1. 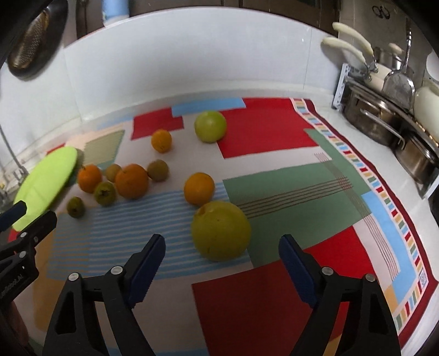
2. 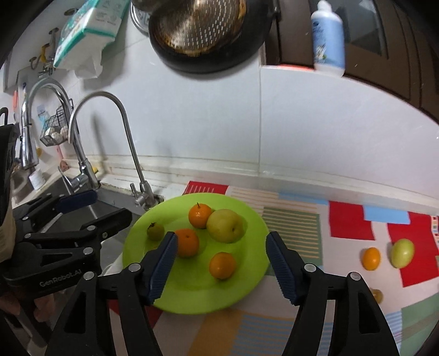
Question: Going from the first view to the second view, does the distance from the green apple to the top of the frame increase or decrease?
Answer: increase

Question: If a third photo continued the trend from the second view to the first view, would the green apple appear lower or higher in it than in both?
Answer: higher

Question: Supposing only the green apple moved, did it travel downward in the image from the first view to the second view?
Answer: yes

